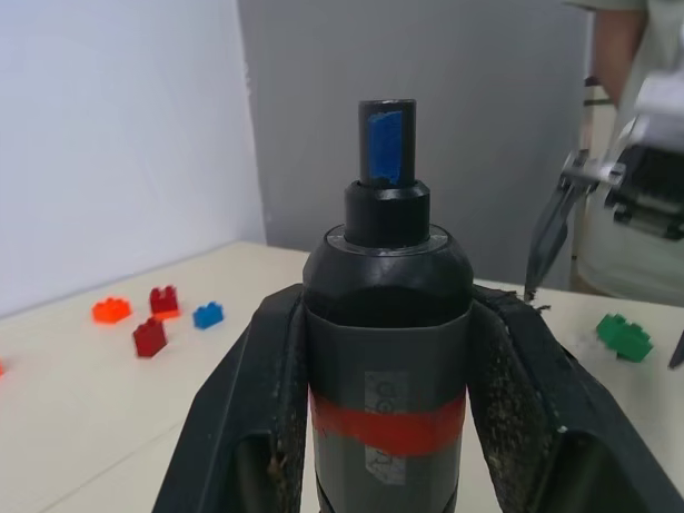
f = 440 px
Query: Depth of the spot at column 564, row 207 from the viewer?
Result: around 22.6cm
Query: Depth of the spot at column 408, row 145 from the viewer?
Result: around 7.4cm
Query: Depth of the spot at column 364, row 141 from the viewer?
Result: around 7.4cm
Query: Depth of the spot at column 556, row 210 from the viewer?
Result: around 22.7cm
Query: Depth of the spot at column 152, row 177 from the viewer?
Result: around 71.1cm
Query: Depth of the spot at column 86, row 295 from the viewer?
Result: around 62.6cm
Query: how far between the spot at column 564, row 207 and the spot at column 364, row 141
Result: around 18.9cm
